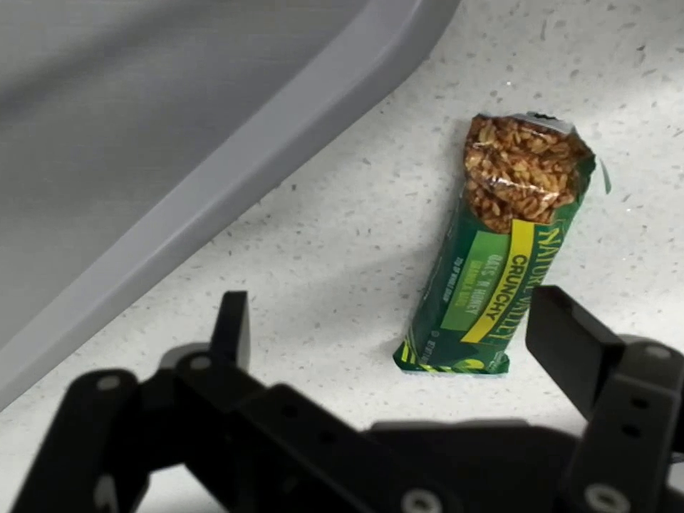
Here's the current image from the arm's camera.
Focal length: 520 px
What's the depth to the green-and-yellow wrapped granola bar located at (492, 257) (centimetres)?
20.0 centimetres

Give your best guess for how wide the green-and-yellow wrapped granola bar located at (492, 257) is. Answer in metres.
0.040 metres

